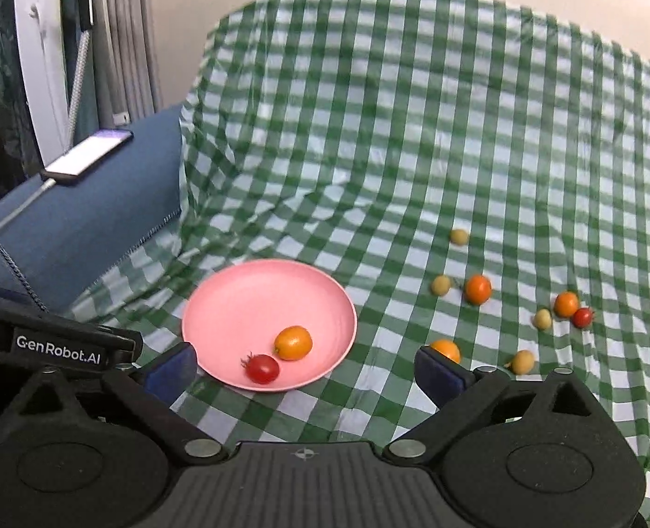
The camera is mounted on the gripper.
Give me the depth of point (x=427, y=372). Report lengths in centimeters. 12.3 cm from the camera.
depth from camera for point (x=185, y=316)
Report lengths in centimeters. About 37.2 cm.
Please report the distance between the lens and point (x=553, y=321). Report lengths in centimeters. It's 42.1 cm away.
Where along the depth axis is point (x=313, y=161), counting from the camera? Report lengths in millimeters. The camera is 670 mm from point (x=313, y=161).
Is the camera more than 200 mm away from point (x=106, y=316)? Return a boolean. true
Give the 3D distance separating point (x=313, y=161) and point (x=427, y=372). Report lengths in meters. Approximately 0.602 m.
